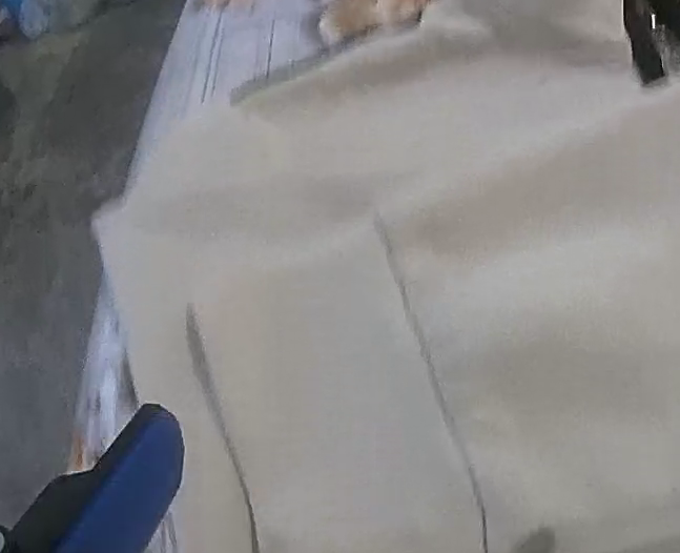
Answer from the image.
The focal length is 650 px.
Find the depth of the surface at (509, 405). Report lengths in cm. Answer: The distance between the lens and the surface at (509, 405) is 17.1 cm.
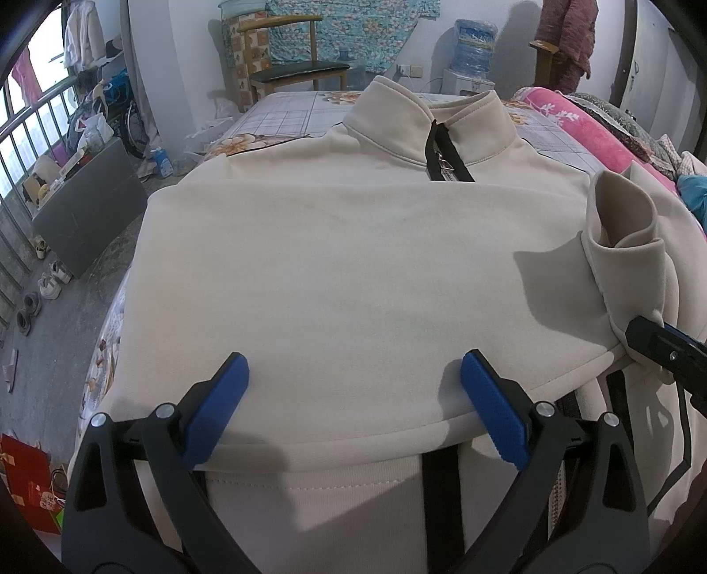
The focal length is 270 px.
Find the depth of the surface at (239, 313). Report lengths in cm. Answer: The distance between the lens and the surface at (239, 313) is 12.3 cm.
